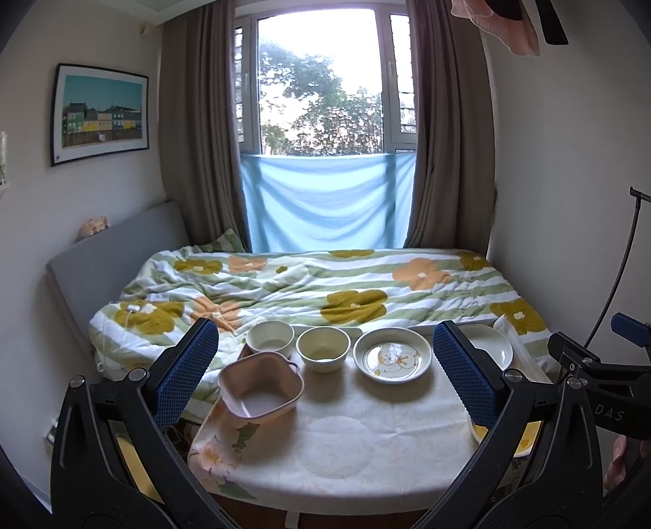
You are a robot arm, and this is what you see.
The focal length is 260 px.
What's the distance to the pink square bowl at 260,386 from the camera position? No need to be exact. Don't use digits. fifty-one centimetres
Based on this photo, what's the distance between the point at 201,183 and the cream bowl at 324,349? No need to be exact. Don't use digits. one hundred forty-six centimetres
Which is nearer to the camera, would you say: the flowered quilt at 318,288 or the cartoon plate at 391,356? the cartoon plate
Does the grey headboard at 111,251 lie beyond 46 centimetres of the camera? yep
From the camera, how far is the cream bowl at 324,349? No need to be exact. Don't use digits. fifty-nine centimetres
Estimate depth: the point at 200,133. No need to be exact. Don't use digits. one hundred thirty-three centimetres
how much deeper in the frame is the white bowl at 271,336 than the point at 184,367
No need to be exact. Don't use digits. fifty-four centimetres
At what distance from the camera does the cloth-covered table at 352,446 appear? No need to be exact. Don't use digits. thirty-seven centimetres
